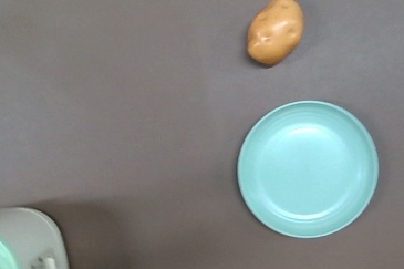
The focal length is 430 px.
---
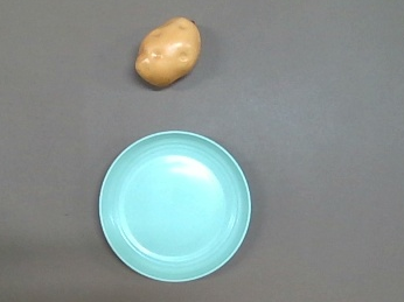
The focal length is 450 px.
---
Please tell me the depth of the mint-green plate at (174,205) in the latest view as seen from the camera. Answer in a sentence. The camera is 60 centimetres from the mint-green plate at (174,205) in the latest view.
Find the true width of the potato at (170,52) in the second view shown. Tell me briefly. roughly 9 centimetres
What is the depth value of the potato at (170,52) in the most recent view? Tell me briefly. Somewhere near 55 centimetres.
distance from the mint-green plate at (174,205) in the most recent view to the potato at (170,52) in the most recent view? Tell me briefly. 19 centimetres
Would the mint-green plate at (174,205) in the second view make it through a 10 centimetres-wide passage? Nope.
